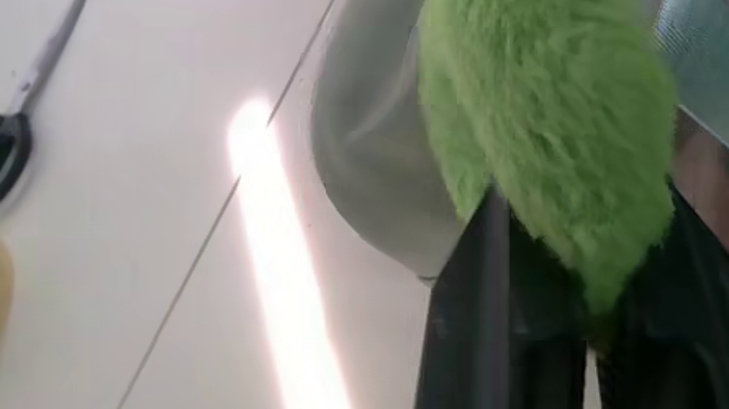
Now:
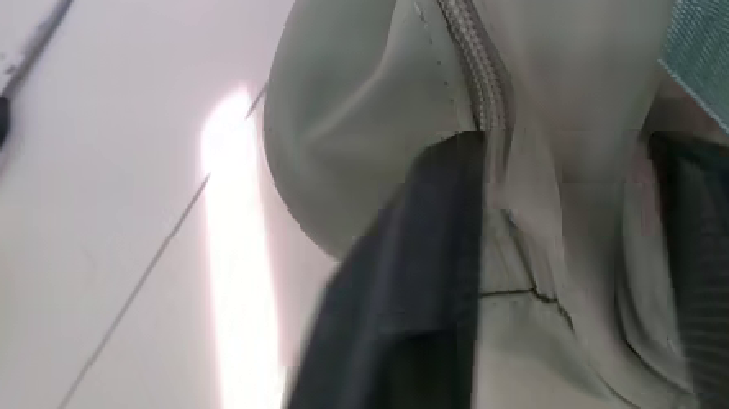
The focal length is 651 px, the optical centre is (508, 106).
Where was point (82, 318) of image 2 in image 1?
[132, 317]
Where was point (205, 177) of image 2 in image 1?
[236, 180]
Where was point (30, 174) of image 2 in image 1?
[58, 186]
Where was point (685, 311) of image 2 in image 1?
on the gripper
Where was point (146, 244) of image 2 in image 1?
[185, 245]
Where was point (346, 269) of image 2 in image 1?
on the gripper
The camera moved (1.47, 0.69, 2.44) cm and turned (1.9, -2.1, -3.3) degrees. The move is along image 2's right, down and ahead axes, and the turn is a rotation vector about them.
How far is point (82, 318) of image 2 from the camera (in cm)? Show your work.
Same point in image 1: (132, 317)
Lens distortion: too large to triangulate
Estimated depth ≈ 28.0 cm
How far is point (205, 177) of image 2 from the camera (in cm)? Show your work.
Same point in image 1: (236, 180)
Lens distortion: small
Corrected for the turn = (236, 180) rotated by (-1.9, 2.1, 3.3) degrees = (258, 186)
Shift in x = 258 − 205 = 53 px
Pixels from centre = 258 − 508 = -250 px
Depth = (focal length × move right − pixels from centre × move ahead) ÷ shift = (651 × 1.47 − (-250) × 2.44) ÷ 53 = (956.97 − (-610)) ÷ 53 = 1566.97 ÷ 53 = 29.6 cm
